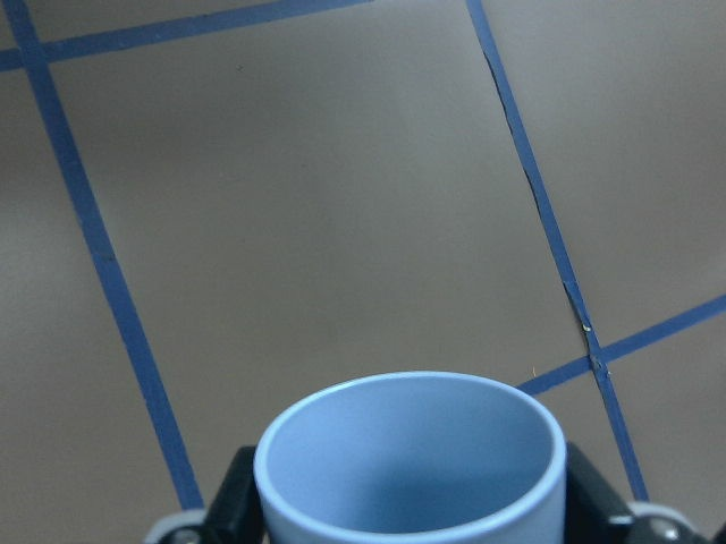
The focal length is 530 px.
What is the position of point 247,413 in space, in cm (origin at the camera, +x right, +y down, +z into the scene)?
(-5.7, 6.8, 25.8)

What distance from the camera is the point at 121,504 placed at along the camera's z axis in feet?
0.79

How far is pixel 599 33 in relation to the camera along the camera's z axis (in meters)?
0.34

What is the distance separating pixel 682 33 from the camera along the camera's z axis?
354mm

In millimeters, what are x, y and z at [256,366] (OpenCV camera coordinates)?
(-53, 46, 261)

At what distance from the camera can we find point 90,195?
24.6 cm

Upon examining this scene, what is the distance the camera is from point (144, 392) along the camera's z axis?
0.806 ft

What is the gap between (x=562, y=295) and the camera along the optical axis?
314mm

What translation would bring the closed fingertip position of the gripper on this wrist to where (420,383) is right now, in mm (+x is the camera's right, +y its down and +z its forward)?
(5, -24, 0)

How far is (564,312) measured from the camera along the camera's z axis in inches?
12.34

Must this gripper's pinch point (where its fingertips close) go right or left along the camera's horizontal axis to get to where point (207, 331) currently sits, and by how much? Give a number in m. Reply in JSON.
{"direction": "left", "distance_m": 0.089}

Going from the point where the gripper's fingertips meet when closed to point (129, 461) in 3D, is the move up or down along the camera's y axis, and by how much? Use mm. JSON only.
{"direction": "down", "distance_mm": 29}

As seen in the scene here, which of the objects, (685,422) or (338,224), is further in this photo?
(685,422)

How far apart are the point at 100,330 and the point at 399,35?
220mm

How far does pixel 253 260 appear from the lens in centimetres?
26.5

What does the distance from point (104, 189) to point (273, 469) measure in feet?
0.57

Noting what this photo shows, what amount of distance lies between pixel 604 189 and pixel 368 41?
0.17 m

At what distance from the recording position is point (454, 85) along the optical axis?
303 millimetres

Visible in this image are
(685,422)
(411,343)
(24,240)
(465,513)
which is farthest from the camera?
(685,422)

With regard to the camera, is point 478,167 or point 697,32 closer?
point 478,167

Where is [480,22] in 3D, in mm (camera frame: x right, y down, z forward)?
(69, -149, 311)

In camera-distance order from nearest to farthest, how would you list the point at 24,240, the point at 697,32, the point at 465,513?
the point at 465,513
the point at 24,240
the point at 697,32

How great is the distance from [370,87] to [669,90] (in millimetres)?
209

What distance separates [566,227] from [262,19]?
209 millimetres

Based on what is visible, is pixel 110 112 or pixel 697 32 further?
pixel 697 32

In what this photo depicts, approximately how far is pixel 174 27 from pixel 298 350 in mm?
173

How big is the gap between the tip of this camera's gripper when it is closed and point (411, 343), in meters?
0.13
